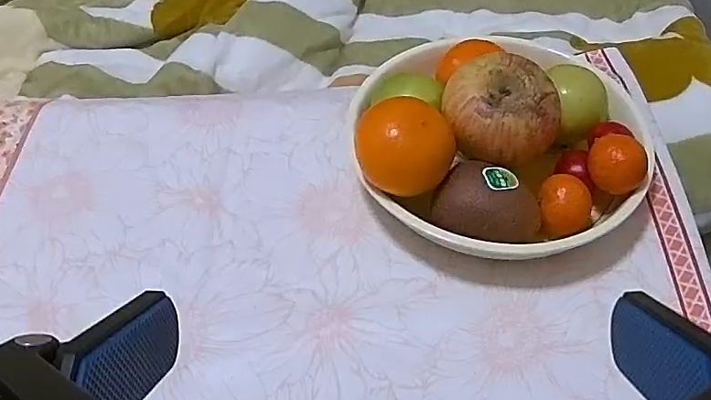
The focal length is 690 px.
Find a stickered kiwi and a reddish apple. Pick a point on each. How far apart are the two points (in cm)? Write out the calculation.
Stickered kiwi: pixel (485, 200), depth ≈ 37.8 cm
Reddish apple: pixel (500, 108), depth ≈ 38.9 cm
Difference across the image ≈ 5.3 cm
Depth difference = 38.9 - 37.8 = 1.1 cm
Total distance = sqrt(difference across the image^2 + depth difference^2) = sqrt(5.3^2 + 1.1^2) = 5.4 cm
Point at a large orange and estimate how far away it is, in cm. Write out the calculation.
Pixel: (406, 145)
Edges: (395, 97), (416, 197)
Apparent span = sqrt((416 - 395)^2 + (197 - 97)^2) = 102 px
Physical span ≈ 5.8 cm
Distance = focal length * physical span / apparent span = 690 * 5.8 / 102 = 39.2 cm
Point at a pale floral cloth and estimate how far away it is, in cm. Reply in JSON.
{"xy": [242, 269], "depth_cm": 39.5}
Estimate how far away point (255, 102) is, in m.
0.51
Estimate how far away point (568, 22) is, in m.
0.89
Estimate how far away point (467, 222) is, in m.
0.38
